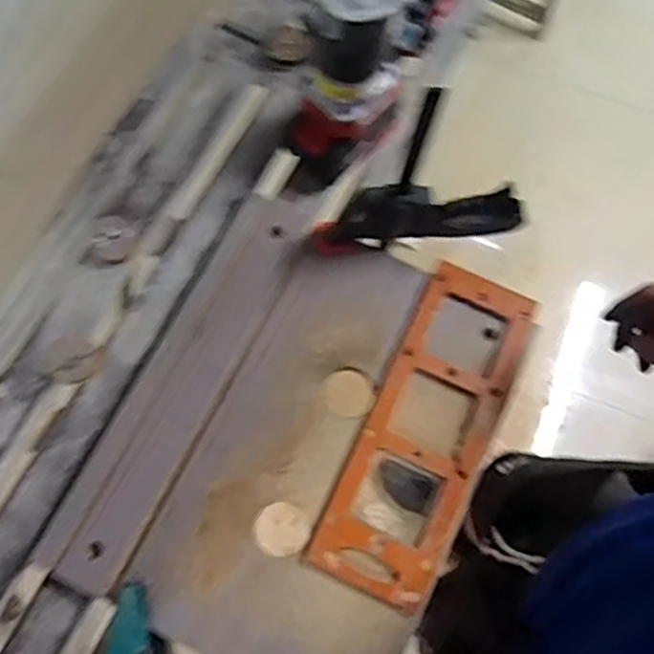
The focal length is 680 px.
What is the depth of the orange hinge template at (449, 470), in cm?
65.0
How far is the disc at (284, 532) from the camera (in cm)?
62.9
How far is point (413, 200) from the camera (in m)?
0.594
